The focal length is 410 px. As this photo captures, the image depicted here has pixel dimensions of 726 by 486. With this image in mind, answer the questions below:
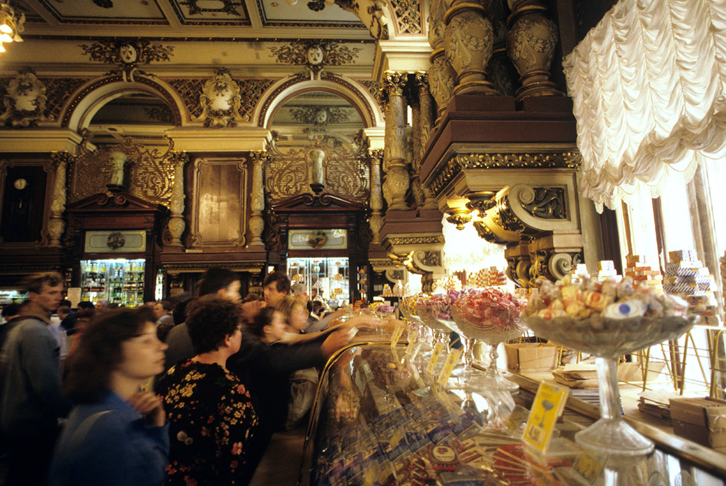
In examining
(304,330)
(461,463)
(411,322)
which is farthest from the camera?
(304,330)

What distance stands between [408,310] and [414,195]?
3478 mm

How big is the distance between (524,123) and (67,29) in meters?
12.4

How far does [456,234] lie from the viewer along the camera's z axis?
600 centimetres

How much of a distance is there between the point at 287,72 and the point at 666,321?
11.4 metres

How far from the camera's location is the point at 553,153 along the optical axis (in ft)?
7.66

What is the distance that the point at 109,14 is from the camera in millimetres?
10086

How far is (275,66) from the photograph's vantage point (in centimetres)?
1080

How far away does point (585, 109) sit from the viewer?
2.43m

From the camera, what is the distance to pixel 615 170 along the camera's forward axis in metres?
2.27

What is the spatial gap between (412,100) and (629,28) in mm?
3600

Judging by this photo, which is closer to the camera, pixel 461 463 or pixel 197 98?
pixel 461 463

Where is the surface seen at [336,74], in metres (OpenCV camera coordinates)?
(-0.70, -4.47, 10.99)

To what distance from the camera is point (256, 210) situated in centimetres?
999

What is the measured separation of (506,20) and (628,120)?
1.21 m

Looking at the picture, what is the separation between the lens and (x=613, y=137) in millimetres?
2373

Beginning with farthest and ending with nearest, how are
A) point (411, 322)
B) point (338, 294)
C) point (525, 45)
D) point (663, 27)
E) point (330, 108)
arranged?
1. point (330, 108)
2. point (338, 294)
3. point (411, 322)
4. point (525, 45)
5. point (663, 27)

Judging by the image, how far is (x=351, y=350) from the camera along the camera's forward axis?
7.50 ft

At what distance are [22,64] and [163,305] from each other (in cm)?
869

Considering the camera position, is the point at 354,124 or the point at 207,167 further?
the point at 354,124

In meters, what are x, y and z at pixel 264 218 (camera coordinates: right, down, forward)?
(-2.45, -0.61, 10.25)

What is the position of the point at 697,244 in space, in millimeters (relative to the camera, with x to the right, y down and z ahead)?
(1935, 7, 2389)

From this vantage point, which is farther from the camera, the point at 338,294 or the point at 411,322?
the point at 338,294
